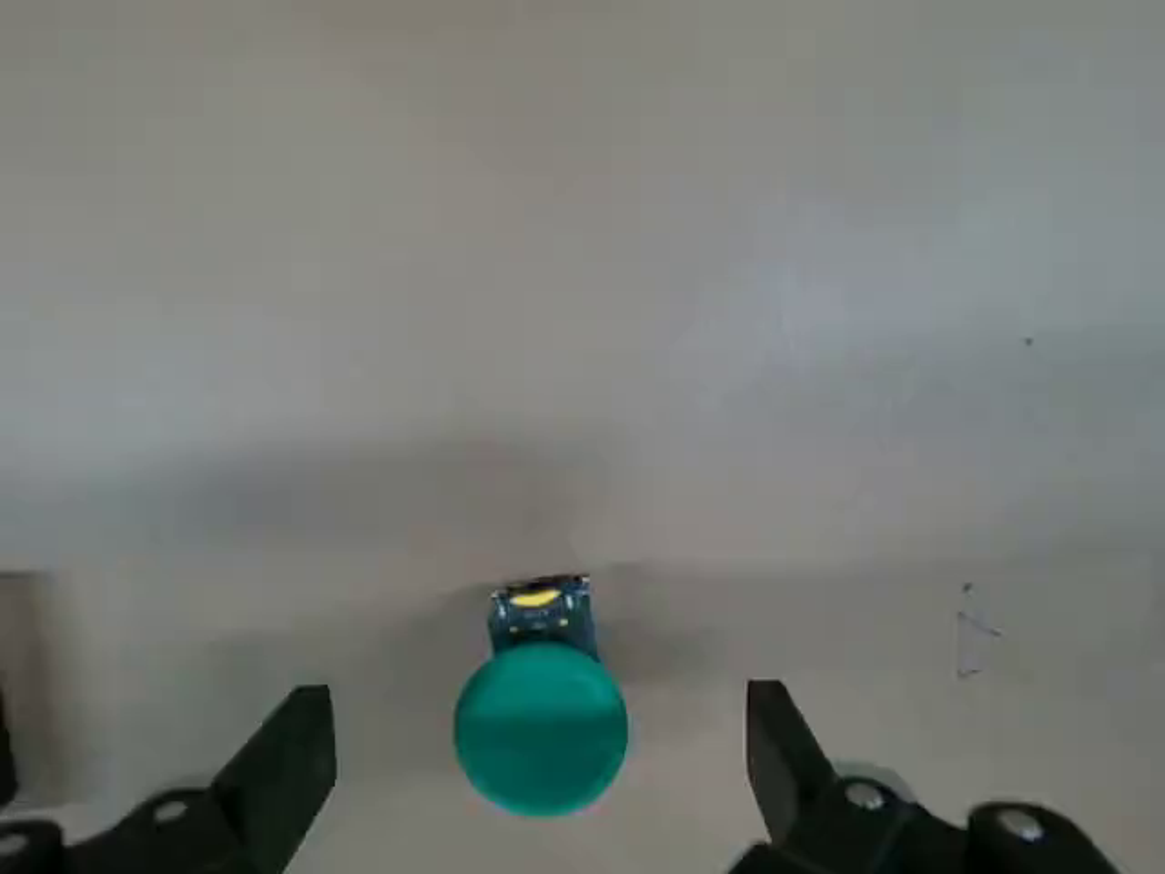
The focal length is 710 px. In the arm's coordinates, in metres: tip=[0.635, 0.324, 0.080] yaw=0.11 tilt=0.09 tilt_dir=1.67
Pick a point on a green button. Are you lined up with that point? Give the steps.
Green button: pixel (541, 721)
Going straight down, the gripper lands at: (546, 683)
Gap right in the picture ≈ -0.002 m
Gap up in the picture ≈ -0.009 m
Picture right, in the arm's axes = (cos(yaw), sin(yaw)) = (cos(0.11), sin(0.11)) = (0.994, 0.110)
Picture up, in the arm's axes = (-sin(yaw), cos(yaw)) = (-0.110, 0.994)
Move = gap right * picture right + gap up * picture up = -0.002 * (0.994, 0.110) + (-0.009) * (-0.110, 0.994) = (-0.001, -0.009) m
Goal = tip + move = (0.635, 0.324) + (-0.001, -0.009) = (0.634, 0.315) m
Length of the move = sqrt((-0.001)^2 + (-0.009)^2) = 0.009 m
Lined up (within 0.02 m)? 0.009 < 0.02, so yes
